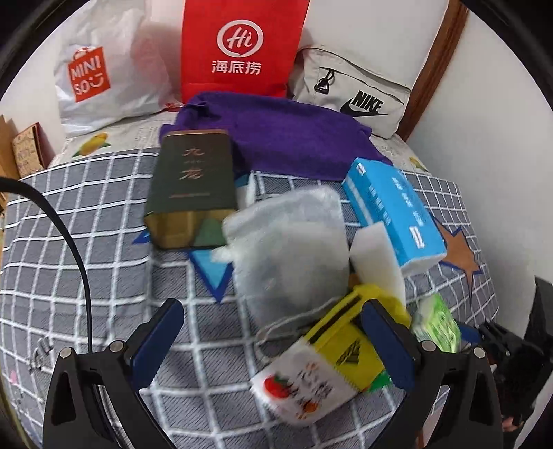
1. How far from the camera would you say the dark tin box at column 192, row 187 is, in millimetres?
About 158 millimetres
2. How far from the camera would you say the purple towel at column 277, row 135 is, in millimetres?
About 328 millimetres
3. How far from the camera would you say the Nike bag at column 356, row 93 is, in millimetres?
About 364 millimetres
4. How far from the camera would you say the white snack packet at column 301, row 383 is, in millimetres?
About 130 millimetres
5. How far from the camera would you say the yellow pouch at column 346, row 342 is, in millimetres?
About 146 millimetres
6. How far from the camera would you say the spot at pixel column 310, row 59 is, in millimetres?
About 330 millimetres
